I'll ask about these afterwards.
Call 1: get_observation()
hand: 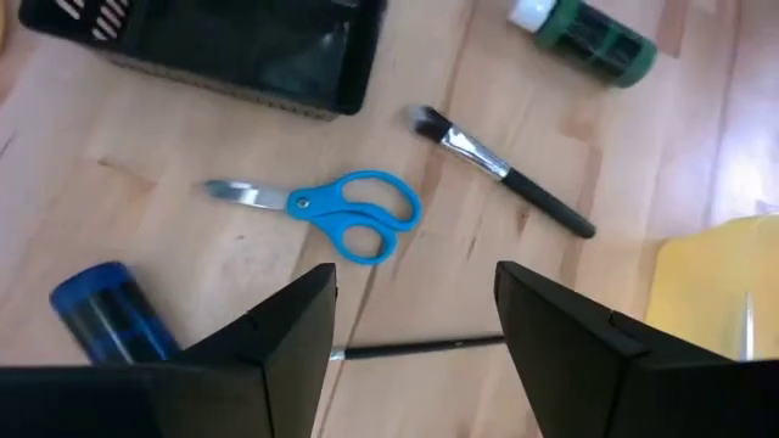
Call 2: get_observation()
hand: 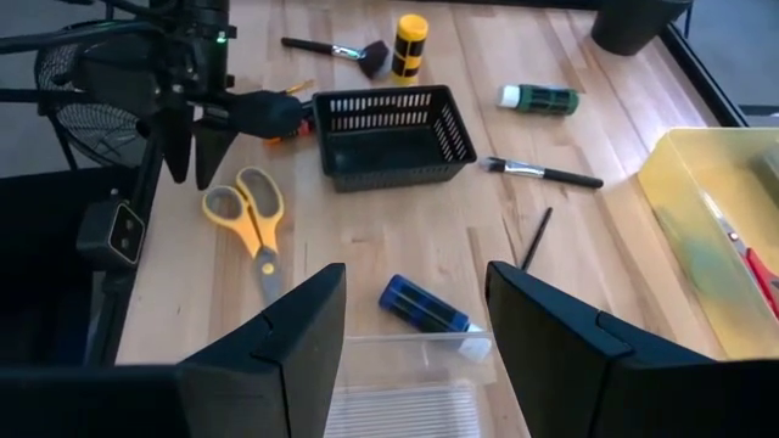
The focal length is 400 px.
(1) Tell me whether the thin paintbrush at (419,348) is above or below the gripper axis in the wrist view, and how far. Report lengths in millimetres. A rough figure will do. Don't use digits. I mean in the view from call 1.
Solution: Down ninety-nine millimetres.
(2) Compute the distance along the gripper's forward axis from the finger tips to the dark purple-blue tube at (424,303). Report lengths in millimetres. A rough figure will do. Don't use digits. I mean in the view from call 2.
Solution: One hundred ninety-eight millimetres.
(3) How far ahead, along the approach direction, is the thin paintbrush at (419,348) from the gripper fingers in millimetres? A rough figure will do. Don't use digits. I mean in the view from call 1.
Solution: Ninety-seven millimetres.
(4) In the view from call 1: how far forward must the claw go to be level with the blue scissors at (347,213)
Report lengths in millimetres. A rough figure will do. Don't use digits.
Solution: One hundred twenty-seven millimetres.
